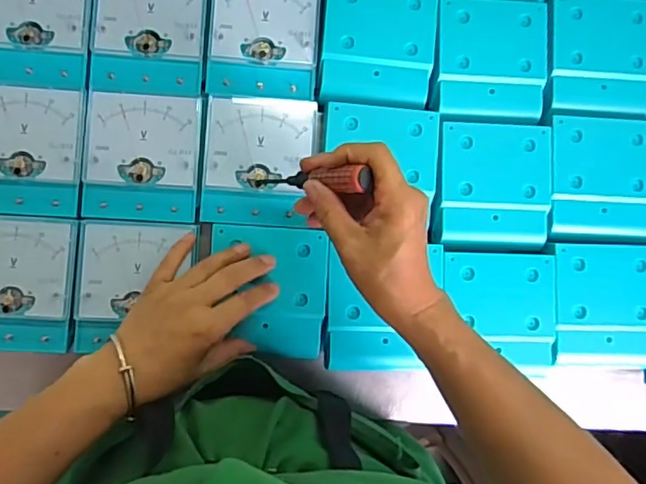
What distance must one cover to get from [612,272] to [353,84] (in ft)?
0.939

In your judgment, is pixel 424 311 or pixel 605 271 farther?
pixel 605 271

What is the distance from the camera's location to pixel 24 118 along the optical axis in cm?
44.5

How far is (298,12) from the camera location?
482mm

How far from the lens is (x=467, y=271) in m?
0.511

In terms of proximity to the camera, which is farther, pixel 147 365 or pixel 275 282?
pixel 275 282

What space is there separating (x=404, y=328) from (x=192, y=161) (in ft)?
0.743

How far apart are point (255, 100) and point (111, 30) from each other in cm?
14.1

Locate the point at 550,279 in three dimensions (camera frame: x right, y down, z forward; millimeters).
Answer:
(197, 31, 519)

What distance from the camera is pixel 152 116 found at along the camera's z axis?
1.522 feet

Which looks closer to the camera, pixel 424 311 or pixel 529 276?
pixel 424 311

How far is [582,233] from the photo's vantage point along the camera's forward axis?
53.1 cm

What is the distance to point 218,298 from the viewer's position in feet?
1.403

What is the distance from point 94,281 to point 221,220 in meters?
0.119

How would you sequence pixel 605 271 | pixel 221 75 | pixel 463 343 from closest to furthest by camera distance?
pixel 463 343, pixel 221 75, pixel 605 271

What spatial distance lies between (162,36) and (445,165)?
0.905 ft

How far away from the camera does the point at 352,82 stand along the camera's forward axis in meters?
0.492

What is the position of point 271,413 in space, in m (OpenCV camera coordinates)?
(-0.038, 0.120, 0.404)

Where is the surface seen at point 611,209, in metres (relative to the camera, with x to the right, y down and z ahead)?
(0.259, -0.031, 0.534)

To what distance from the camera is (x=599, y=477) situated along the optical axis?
0.349 m

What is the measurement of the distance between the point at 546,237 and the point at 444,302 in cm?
17.9

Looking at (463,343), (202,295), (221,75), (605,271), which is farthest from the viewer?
(605,271)

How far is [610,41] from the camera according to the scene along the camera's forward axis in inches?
20.70
